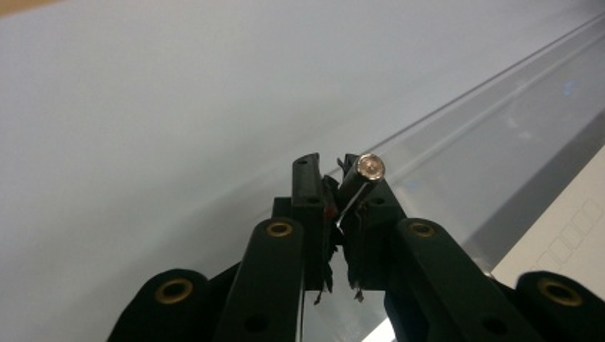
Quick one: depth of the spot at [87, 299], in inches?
Around 5.0in
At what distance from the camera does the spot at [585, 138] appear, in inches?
Around 7.3in
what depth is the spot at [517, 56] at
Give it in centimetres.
Around 21.0cm
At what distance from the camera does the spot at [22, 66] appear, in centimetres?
Around 17.1cm
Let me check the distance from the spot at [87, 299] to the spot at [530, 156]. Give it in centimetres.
Around 23.5cm
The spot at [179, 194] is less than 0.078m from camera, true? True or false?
False
